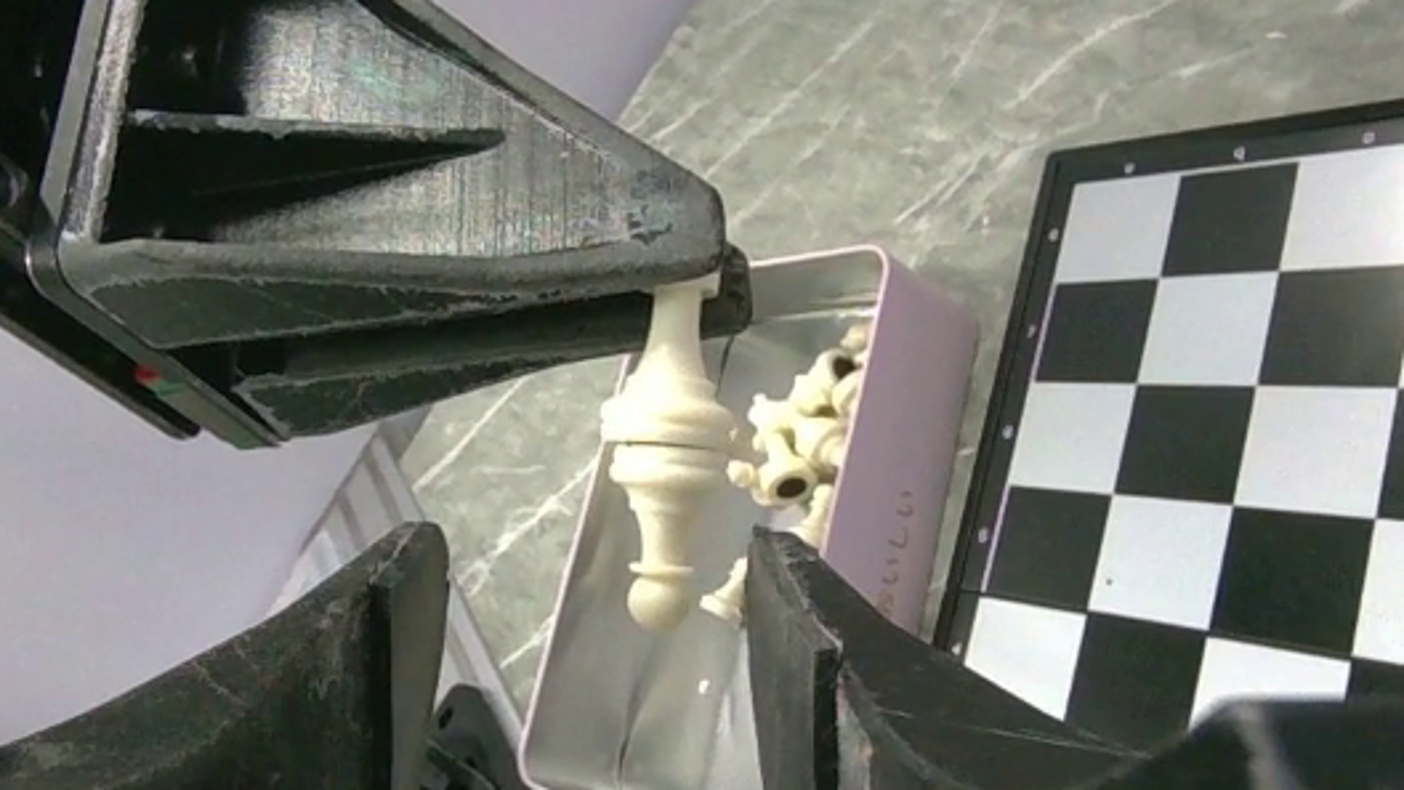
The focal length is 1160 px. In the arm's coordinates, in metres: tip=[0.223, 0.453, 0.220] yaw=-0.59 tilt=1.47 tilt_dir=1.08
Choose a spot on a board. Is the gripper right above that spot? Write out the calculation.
Board: pixel (1357, 477)
Going straight down, the gripper lands at: (630, 577)
Gap right in the image ≈ 0.052 m
Gap up in the image ≈ 0.066 m
Image right, in the arm's axes = (cos(yaw), sin(yaw)) = (cos(-0.59), sin(-0.59)) = (0.831, -0.556)
Image up, in the arm's axes = (-sin(yaw), cos(yaw)) = (0.556, 0.831)
Move = gap right · image right + gap up · image up = 0.052 · (0.831, -0.556) + 0.066 · (0.556, 0.831) = (0.080, 0.026) m
Goal = tip + move = (0.223, 0.453) + (0.080, 0.026) = (0.303, 0.479) m
Distance to move = √(0.080² + 0.026²) = 0.084 m
Lined up (within 0.02 m)? 0.084 ≥ 0.02, so no
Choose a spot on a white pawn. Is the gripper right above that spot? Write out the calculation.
White pawn: pixel (668, 424)
Going straight down, the gripper lands at: (630, 577)
Gap right in the image ≈ 0.014 m
Gap up in the image ≈ 0.014 m
Image right, in the arm's axes = (cos(yaw), sin(yaw)) = (cos(-0.59), sin(-0.59)) = (0.831, -0.556)
Image up, in the arm's axes = (-sin(yaw), cos(yaw)) = (0.556, 0.831)
Move = gap right · image right + gap up · image up = 0.014 · (0.831, -0.556) + 0.014 · (0.556, 0.831) = (0.019, 0.004) m
Goal = tip + move = (0.223, 0.453) + (0.019, 0.004) = (0.242, 0.457) m
Distance to move = √(0.019² + 0.004²) = 0.019 m
Lined up (within 0.02 m)? 0.019 < 0.02, so yes
